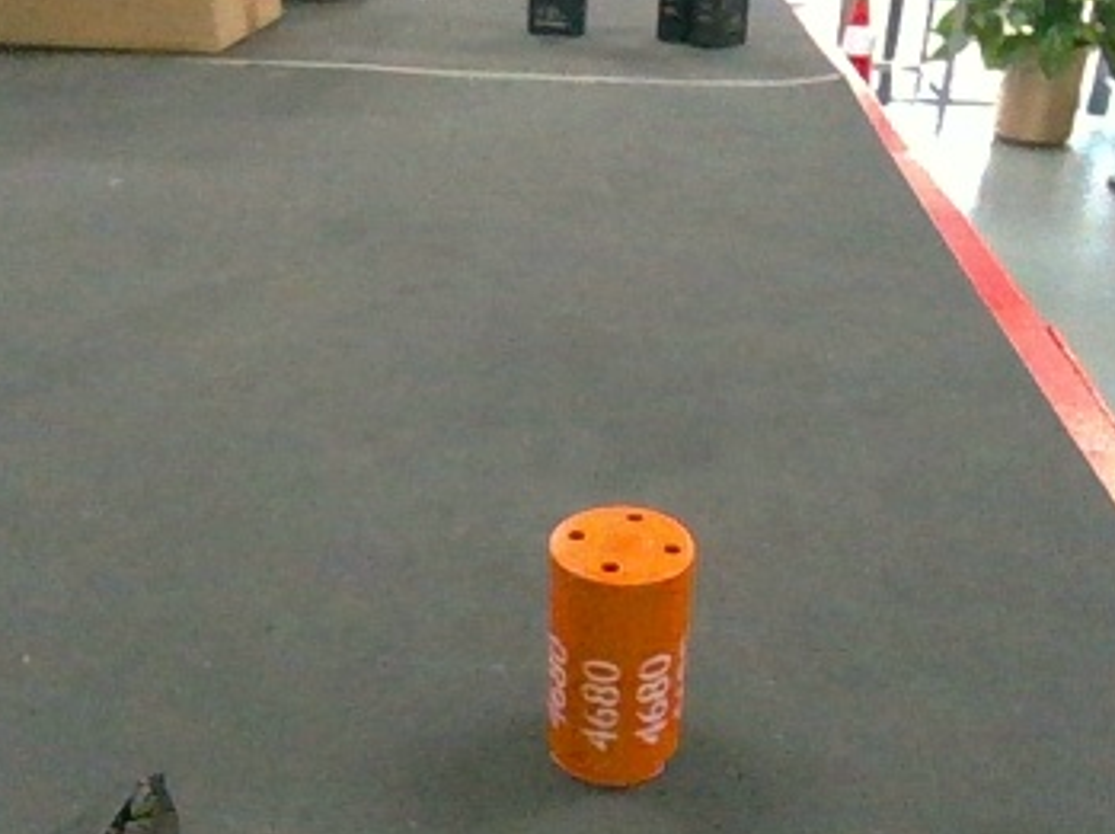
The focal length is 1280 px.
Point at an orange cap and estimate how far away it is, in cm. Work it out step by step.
Pixel: (621, 643)
Opposite edges: (622, 506), (622, 787)
Size in the image = 787 − 506 = 281 px
Actual size ≈ 8.9 cm
Distance from the camera = focal length × actual size / size in the image = 1280 × 8.9 / 281 = 40.5 cm
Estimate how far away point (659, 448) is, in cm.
61.7
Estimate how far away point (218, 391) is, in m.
0.665
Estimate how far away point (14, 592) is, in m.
0.493
